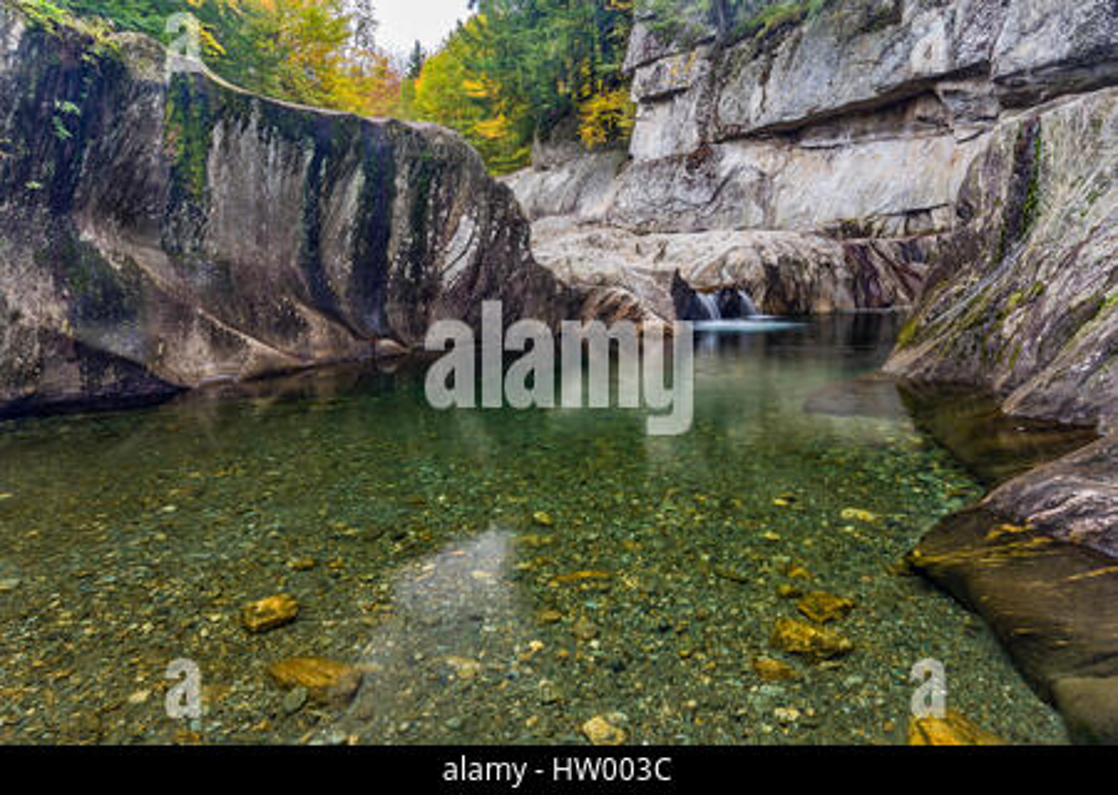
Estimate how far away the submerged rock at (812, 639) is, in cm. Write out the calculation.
Edges: (772, 629), (852, 651)
Physical span ≈ 35.3 cm
Span in the image = sqrt((852 - 772)^2 + (651 - 629)^2) = 83 px
Focal length ≈ 560 px
Distance = focal length * physical span / span in the image = 560 * 35.3 / 83 = 238.2 cm
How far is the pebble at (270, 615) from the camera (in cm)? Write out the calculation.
Edges: (241, 621), (298, 603)
Physical span ≈ 28.1 cm
Span in the image = sqrt((298 - 241)^2 + (621 - 603)^2) = 60 px
Distance = focal length * physical span / span in the image = 560 * 28.1 / 60 = 262.3 cm
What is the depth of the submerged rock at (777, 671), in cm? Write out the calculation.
Edges: (752, 666), (797, 675)
Physical span ≈ 18.1 cm
Span in the image = sqrt((797 - 752)^2 + (675 - 666)^2) = 46 px
Distance = focal length * physical span / span in the image = 560 * 18.1 / 46 = 220.3 cm
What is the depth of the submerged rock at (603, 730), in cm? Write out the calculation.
Edges: (581, 730), (624, 730)
Physical span ≈ 15.0 cm
Span in the image = 624 - 581 = 43 px
Distance = focal length * physical span / span in the image = 560 * 15.0 / 43 = 195.3 cm
